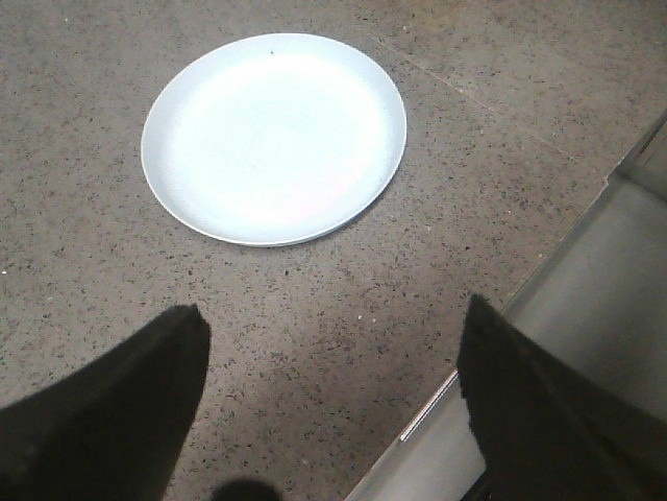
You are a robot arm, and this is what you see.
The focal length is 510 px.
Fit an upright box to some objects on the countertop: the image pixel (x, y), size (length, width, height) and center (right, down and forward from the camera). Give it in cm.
1. white plate: [277, 139], [17.7, 17.3, 1.8], [-4.1, -8.3, 36.3] cm

